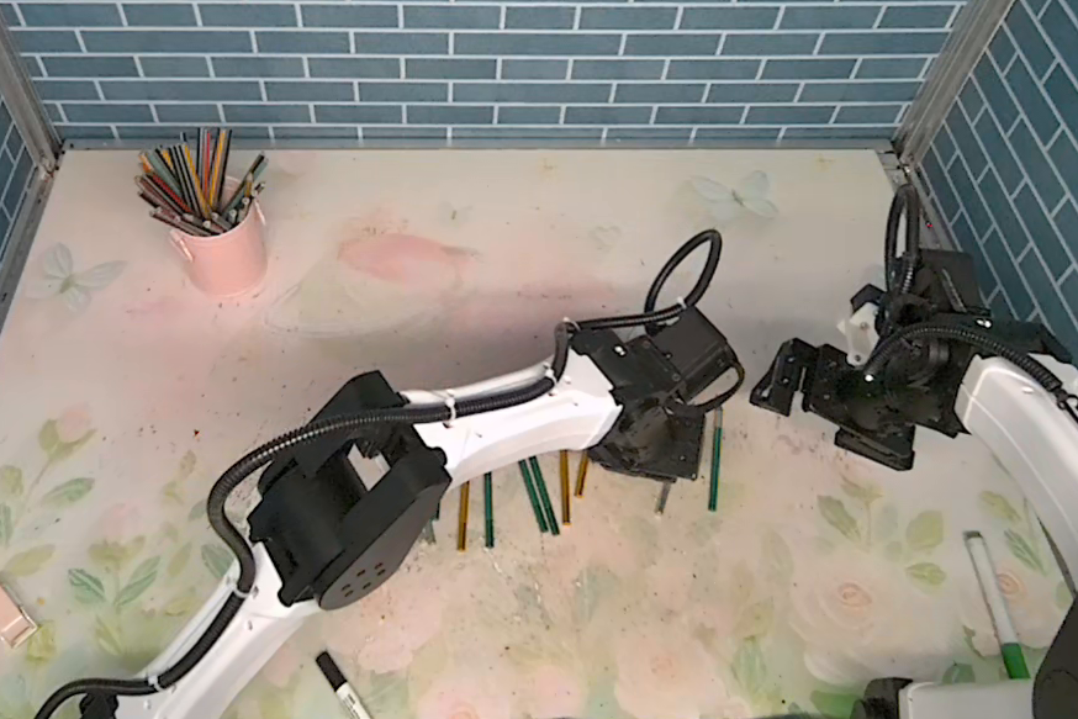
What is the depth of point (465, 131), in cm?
126.9
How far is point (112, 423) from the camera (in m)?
0.970
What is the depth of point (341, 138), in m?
1.270
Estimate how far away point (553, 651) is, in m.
0.828
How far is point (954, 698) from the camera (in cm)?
60.5
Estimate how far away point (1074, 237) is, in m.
0.954
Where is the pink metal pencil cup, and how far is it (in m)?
(231, 262), 1.024 m
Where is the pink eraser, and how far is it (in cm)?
(10, 620), 81.5 cm
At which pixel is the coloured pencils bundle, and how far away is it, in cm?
(185, 180), 100.0 cm
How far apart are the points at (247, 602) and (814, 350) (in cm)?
51.9
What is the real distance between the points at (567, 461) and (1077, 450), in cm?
49.9
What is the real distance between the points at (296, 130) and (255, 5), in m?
0.212
